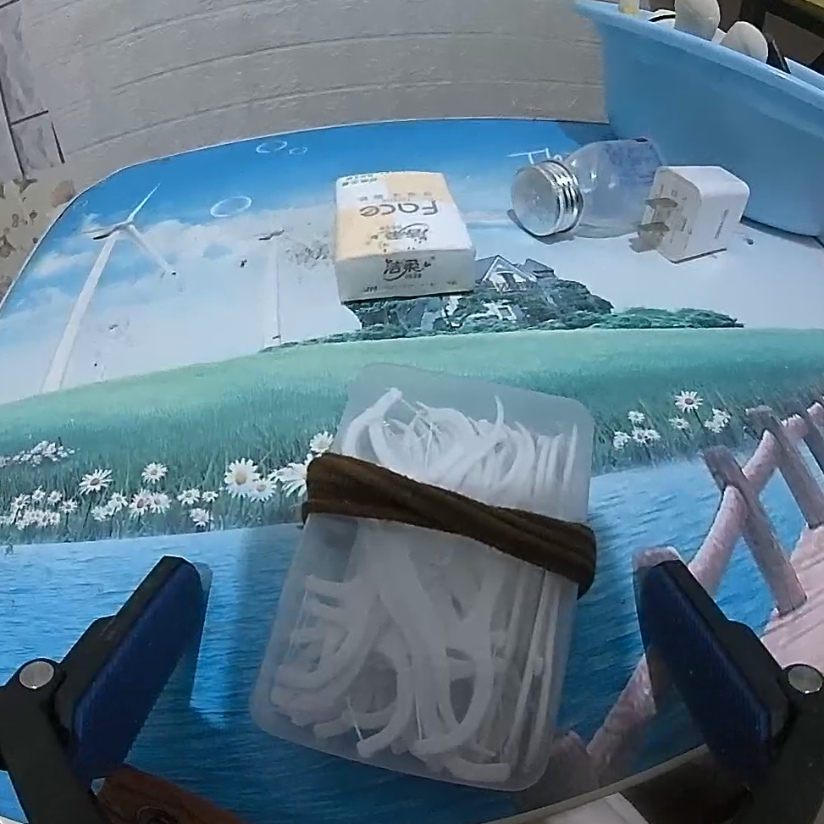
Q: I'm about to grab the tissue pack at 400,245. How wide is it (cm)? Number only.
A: 4.5
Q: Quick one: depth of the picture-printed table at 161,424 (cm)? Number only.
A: 14.4
